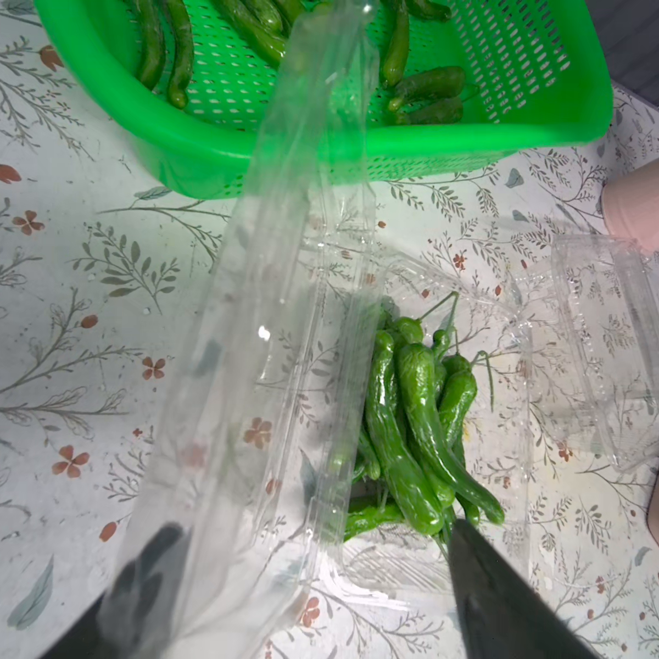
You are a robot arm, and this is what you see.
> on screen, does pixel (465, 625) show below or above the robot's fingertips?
below
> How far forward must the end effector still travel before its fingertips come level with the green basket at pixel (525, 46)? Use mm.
320
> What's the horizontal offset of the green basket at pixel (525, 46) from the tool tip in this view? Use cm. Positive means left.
-18.1
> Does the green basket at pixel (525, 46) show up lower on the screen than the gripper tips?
no
